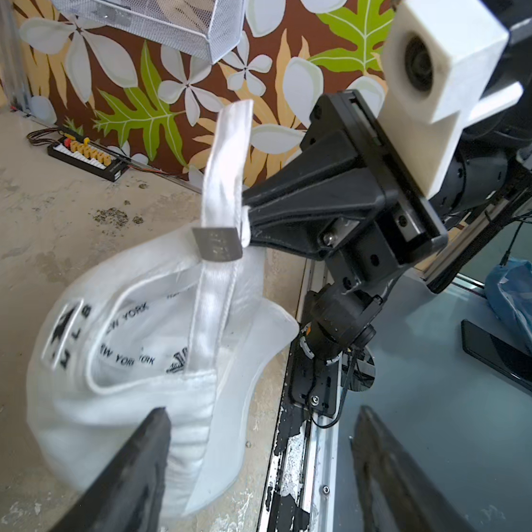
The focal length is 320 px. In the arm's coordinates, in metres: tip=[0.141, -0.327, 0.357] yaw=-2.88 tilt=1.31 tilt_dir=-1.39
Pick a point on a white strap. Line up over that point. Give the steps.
White strap: pixel (222, 188)
Spot straight below the gripper: below the image
Gap right in the image ≈ -0.025 m
Gap up in the image ≈ 0.070 m
Image right, in the arm's axes = (cos(yaw), sin(yaw)) = (cos(-2.88), sin(-2.88)) = (-0.966, -0.259)
Image up, in the arm's axes = (-sin(yaw), cos(yaw)) = (0.259, -0.966)
Move = gap right × image right + gap up × image up = -0.025 × (-0.966, -0.259) + 0.070 × (0.259, -0.966) = (0.042, -0.061) m
New position = tip + move = (0.141, -0.327) + (0.042, -0.061) = (0.183, -0.388) m
Distance to move = √(0.042² + (-0.061)²) = 0.074 m
Lined up already (within 0.02 m)? 0.074 ≥ 0.02, so no
